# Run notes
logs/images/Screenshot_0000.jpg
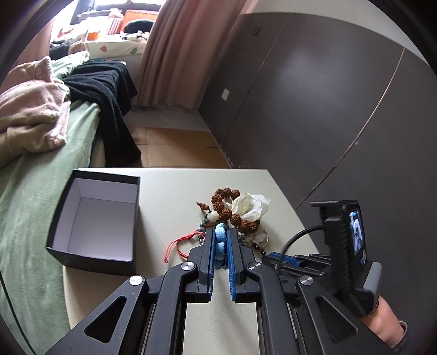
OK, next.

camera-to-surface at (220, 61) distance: 1.215 meters
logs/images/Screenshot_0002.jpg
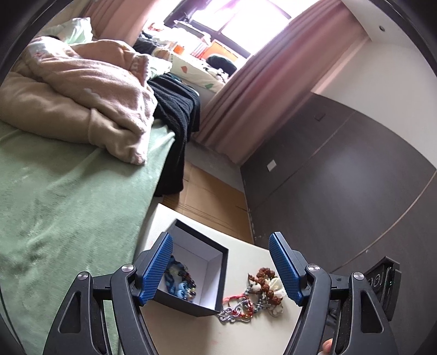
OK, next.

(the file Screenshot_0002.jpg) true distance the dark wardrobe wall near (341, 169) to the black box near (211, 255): 0.918 meters
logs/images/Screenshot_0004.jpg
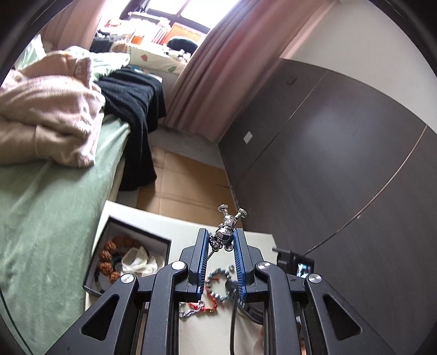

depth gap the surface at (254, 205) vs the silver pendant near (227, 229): 0.953 meters
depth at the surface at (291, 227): 0.794 meters
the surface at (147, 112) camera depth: 0.855 meters
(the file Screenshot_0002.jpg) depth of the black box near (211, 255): 0.280 meters
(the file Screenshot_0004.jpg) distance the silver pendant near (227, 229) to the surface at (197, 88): 1.446 meters
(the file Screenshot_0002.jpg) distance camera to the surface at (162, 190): 0.867 meters
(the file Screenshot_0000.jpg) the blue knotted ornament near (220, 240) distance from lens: 0.122 meters
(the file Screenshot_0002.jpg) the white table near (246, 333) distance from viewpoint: 0.223 meters
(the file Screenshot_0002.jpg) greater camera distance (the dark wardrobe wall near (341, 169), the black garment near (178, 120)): the dark wardrobe wall
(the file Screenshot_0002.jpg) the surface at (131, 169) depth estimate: 0.328 meters
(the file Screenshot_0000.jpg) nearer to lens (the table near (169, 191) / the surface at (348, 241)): the surface at (348, 241)
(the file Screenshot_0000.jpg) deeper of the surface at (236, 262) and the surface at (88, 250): the surface at (88, 250)
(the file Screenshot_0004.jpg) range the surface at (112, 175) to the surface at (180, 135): 1.271 meters
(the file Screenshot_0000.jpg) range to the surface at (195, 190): 0.302 meters
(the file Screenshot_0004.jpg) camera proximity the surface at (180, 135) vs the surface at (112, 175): the surface at (112, 175)
